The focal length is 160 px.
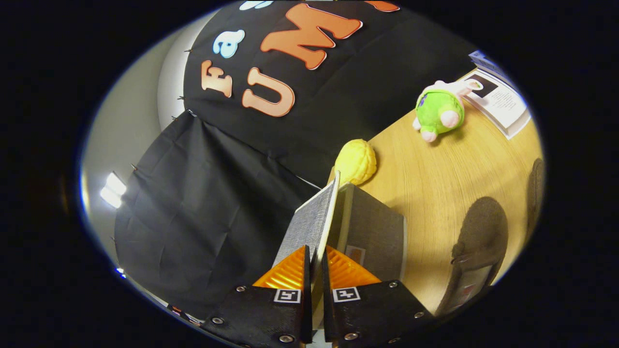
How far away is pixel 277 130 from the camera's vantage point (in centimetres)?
87.2

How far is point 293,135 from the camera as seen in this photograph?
87.0 cm

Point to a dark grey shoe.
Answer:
(476, 246)

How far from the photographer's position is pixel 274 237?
848 millimetres

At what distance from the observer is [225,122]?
0.93 m

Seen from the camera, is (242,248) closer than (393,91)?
No

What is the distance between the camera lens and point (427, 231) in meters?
0.23

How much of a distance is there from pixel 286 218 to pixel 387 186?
666 mm

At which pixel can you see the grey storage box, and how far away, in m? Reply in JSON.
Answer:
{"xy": [372, 232], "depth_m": 0.209}

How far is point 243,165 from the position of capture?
3.098 ft

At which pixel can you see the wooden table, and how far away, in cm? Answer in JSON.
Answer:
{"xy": [435, 174], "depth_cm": 27.4}

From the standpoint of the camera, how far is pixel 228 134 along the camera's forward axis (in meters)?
1.00

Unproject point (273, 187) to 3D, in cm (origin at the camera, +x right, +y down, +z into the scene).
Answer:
(-24.0, 5.1, 93.6)

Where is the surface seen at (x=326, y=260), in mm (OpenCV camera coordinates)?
(10, 74, 113)

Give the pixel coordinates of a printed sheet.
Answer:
[500,99]

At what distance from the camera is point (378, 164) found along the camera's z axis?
506mm

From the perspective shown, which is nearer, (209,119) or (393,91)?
(393,91)

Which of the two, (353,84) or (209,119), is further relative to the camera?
(209,119)

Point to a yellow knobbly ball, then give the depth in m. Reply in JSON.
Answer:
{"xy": [357, 162], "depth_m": 0.458}

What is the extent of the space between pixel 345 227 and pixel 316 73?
0.66 meters

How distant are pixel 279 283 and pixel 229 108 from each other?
3.522ft

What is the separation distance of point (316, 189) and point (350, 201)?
2.715 ft
